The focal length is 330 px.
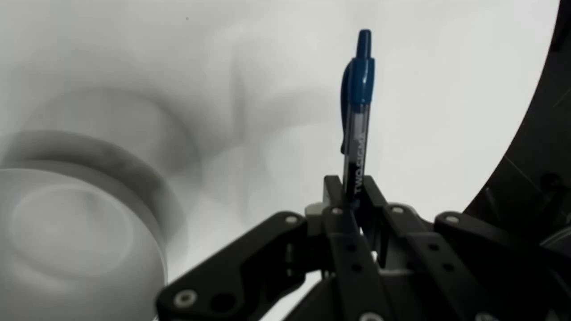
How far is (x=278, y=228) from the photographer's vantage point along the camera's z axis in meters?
0.11

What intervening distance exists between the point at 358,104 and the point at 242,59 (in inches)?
5.97

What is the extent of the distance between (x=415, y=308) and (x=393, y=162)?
26.4 cm

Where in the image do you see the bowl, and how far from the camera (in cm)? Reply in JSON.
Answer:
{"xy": [66, 240], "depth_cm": 27.9}

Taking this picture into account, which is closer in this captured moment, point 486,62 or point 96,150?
point 96,150

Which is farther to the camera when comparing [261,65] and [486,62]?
[486,62]

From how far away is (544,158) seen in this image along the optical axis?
3.916ft

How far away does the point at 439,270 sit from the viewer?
0.09m

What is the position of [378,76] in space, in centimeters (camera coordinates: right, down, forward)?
(8.2, -7.8, 29.8)

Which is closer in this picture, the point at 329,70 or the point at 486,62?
the point at 329,70

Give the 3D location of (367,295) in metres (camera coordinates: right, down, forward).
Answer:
(0.018, 0.031, 0.076)

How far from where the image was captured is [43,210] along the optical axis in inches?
10.48

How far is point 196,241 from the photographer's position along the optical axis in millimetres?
315

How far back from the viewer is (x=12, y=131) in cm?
24.9

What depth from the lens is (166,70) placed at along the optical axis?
258mm

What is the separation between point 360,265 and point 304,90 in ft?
0.71

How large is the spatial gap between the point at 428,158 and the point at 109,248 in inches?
12.59

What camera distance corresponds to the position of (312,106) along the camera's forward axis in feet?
0.96
